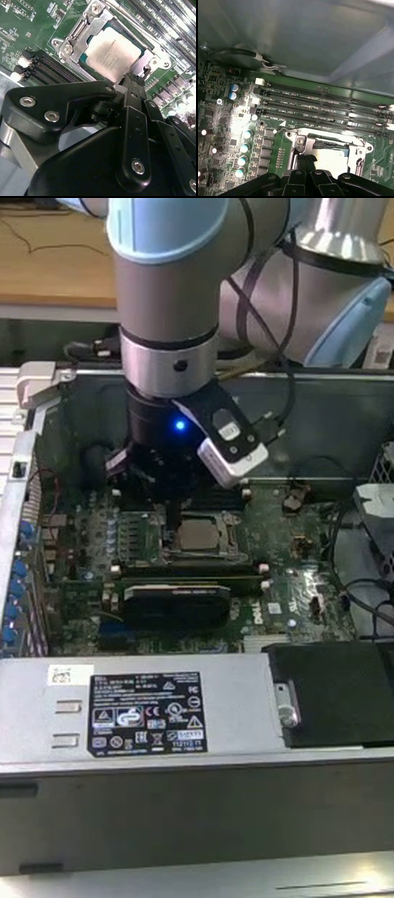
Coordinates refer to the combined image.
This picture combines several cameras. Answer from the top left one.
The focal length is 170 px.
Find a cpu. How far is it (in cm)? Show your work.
Pixel: (111, 55)
Edges: (92, 40), (129, 68)
Span in the image = sqrt((129 - 92)**2 + (68 - 40)**2) = 46 px
Actual span ~ 4.3 cm
Depth = focal length * actual span / span in the image = 170 * 4.3 / 46 = 15.9 cm
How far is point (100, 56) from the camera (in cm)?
15.9
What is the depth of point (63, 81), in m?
0.184
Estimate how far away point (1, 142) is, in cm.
7.3
